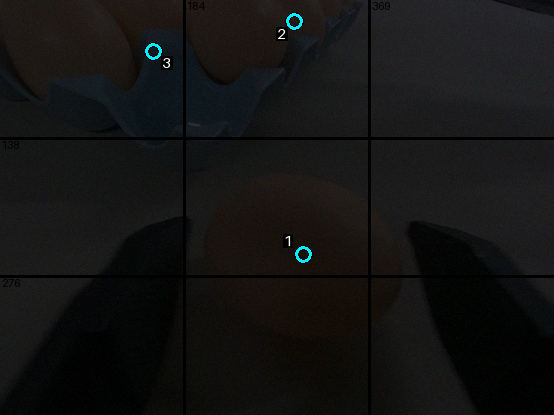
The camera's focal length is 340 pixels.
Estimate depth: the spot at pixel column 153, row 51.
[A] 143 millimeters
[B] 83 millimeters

A

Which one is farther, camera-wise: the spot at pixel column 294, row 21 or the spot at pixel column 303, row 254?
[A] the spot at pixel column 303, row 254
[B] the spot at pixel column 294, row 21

B

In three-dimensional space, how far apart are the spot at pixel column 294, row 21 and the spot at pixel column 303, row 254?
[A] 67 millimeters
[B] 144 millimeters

B

